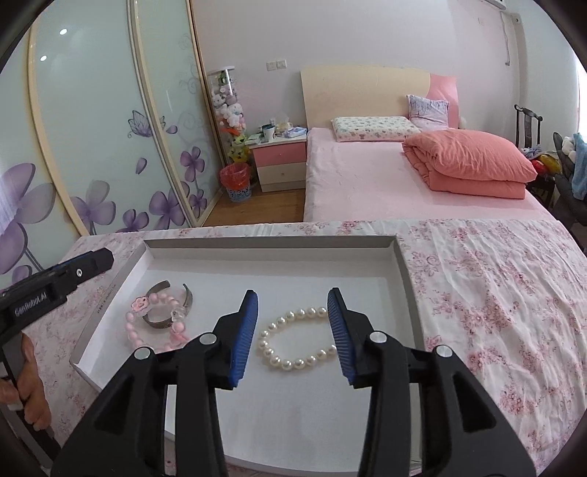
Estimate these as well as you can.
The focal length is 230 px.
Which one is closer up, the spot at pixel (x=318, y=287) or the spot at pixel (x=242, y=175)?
the spot at pixel (x=318, y=287)
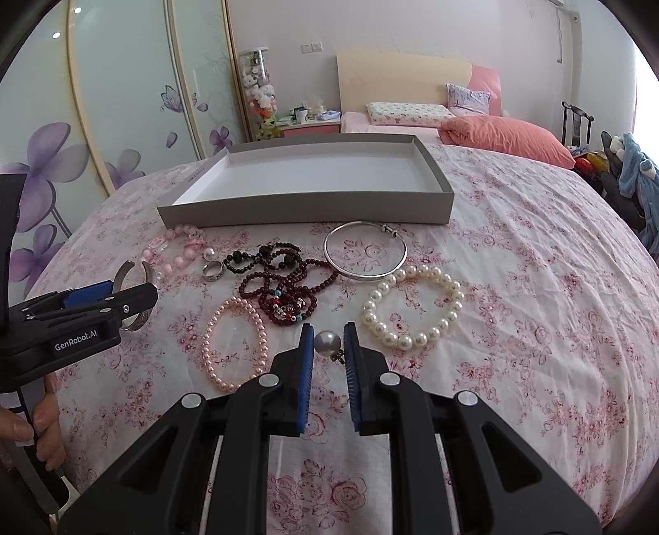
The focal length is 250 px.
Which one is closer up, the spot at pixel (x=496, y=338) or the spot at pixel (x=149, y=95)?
the spot at pixel (x=496, y=338)
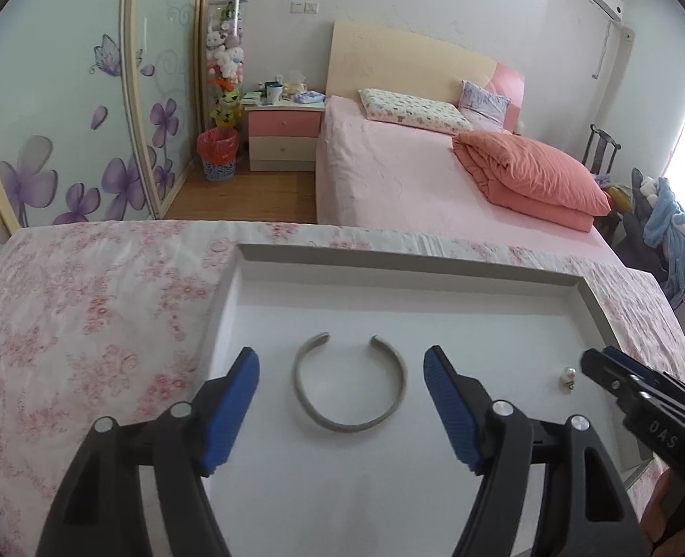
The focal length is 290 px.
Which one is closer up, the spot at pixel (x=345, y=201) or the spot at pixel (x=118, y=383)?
the spot at pixel (x=118, y=383)
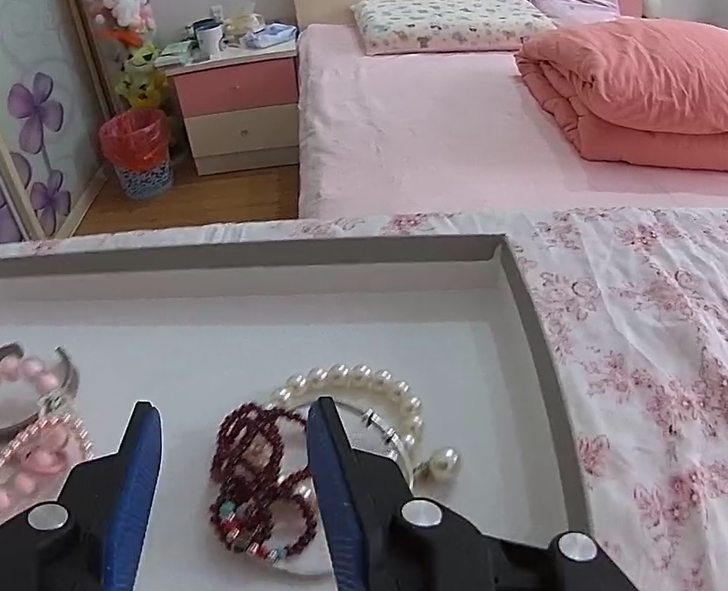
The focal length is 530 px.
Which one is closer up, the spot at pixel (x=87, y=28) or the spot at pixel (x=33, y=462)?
the spot at pixel (x=33, y=462)
